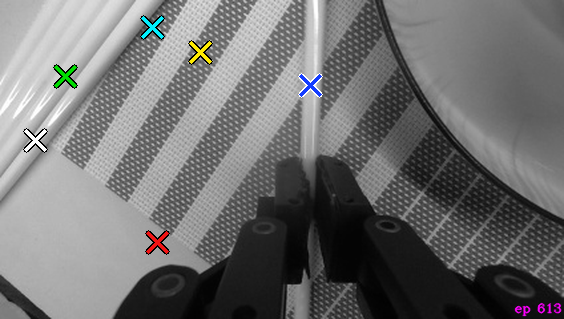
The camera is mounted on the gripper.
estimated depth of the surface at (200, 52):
11 centimeters
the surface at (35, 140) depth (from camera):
12 centimeters
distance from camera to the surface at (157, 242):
12 centimeters
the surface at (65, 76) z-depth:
11 centimeters
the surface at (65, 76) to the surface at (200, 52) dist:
5 centimeters
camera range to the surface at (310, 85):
11 centimeters
